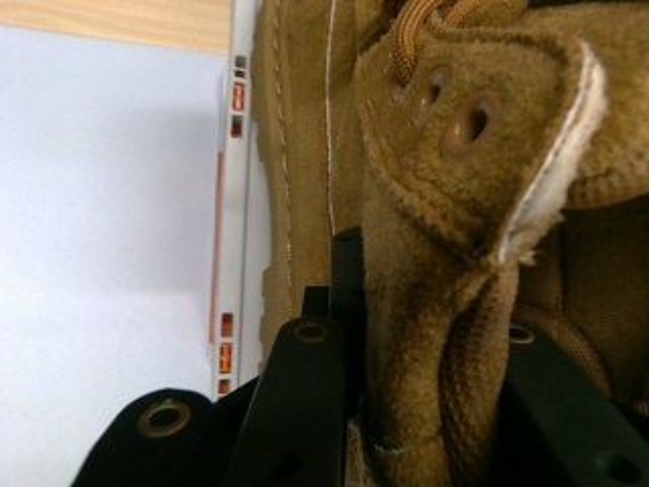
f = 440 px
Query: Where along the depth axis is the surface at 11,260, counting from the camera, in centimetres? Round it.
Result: 31 cm
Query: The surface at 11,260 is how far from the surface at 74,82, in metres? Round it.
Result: 0.14 m
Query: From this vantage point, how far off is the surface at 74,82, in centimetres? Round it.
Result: 33 cm
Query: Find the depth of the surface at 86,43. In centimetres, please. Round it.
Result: 34 cm
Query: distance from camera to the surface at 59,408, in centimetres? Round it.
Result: 32 cm
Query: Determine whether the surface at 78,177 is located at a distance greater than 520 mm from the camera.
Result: no
